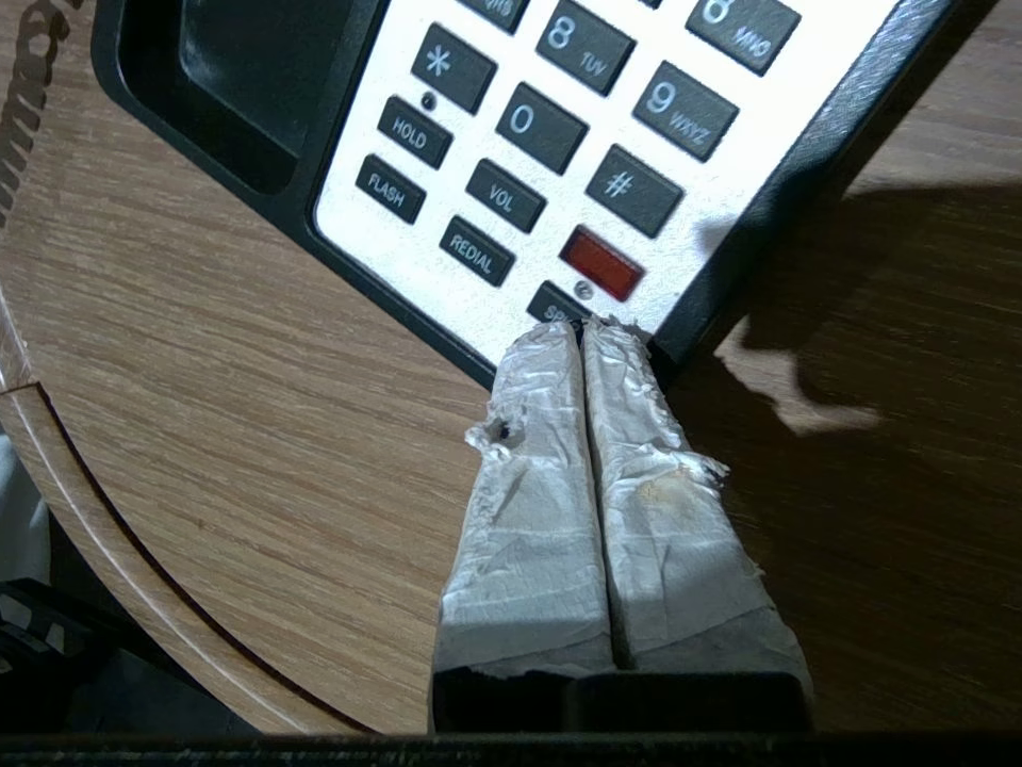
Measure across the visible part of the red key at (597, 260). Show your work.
True size ≈ 1.4 cm
Endpoints: (569, 239), (634, 288)
Size in the image = √((634 − 569)² + (288 − 239)²) = 81 px
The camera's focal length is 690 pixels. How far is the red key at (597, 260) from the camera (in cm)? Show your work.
Distance from the camera = focal length × true size ÷ size in the image = 690 × 1.4 ÷ 81 = 11.9 cm
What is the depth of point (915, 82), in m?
0.124
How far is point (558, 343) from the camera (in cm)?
11.5
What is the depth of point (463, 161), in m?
0.120
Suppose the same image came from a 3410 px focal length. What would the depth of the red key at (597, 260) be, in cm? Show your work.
Distance from the camera = focal length × true size ÷ size in the image = 3410 × 1.4 ÷ 81 = 58.9 cm
